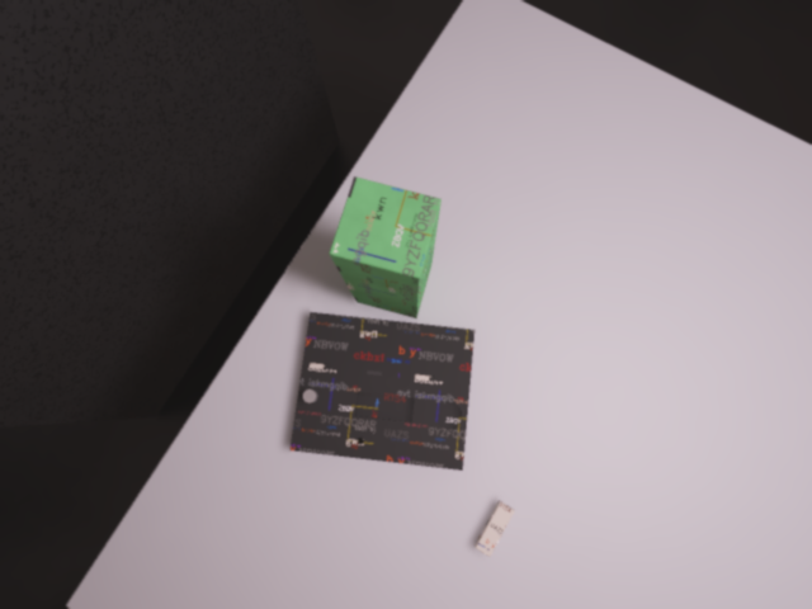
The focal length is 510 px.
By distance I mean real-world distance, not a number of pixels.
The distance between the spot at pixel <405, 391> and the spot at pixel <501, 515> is 6.3 inches.
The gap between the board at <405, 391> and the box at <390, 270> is 0.3 inches.
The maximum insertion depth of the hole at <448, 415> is 0.2 inches.
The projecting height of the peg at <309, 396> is 0.4 inches.
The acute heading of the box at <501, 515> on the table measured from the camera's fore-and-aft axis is 35°.
